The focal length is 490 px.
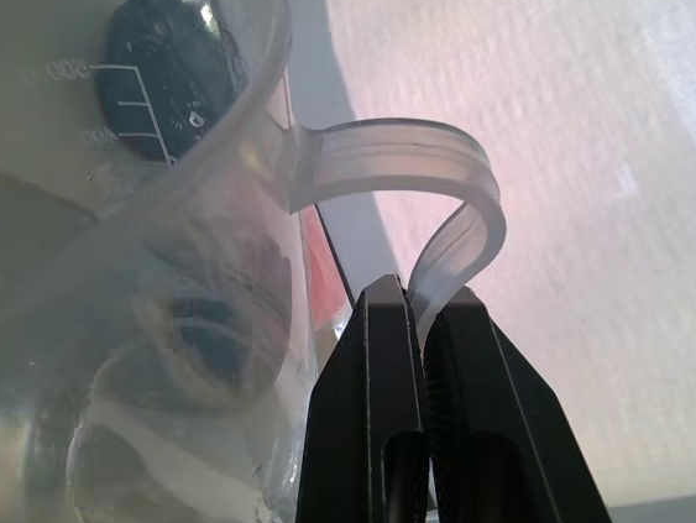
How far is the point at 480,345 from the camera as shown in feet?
0.237

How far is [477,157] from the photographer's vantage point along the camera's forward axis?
0.267 feet

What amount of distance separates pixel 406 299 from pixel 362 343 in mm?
12

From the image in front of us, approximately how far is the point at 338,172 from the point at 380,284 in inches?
0.79

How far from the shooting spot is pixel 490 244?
84mm

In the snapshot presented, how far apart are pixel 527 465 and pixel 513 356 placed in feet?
0.057

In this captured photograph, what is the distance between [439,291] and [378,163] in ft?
0.074

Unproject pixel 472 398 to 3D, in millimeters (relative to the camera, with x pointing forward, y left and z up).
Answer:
(64, -16, -18)

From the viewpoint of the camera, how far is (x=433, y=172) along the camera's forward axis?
0.249ft

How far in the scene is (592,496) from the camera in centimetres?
5.9

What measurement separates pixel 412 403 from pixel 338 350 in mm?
14

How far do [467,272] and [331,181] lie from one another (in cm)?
2.7

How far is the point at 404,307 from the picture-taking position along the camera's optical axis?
7.8cm

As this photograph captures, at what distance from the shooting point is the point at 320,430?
6.3 cm

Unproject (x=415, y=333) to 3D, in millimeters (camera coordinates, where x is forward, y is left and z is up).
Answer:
(75, -10, -11)

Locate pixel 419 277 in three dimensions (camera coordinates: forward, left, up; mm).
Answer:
(82, -12, -3)

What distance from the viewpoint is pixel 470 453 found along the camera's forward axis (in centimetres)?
6.3

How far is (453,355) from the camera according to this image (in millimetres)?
70
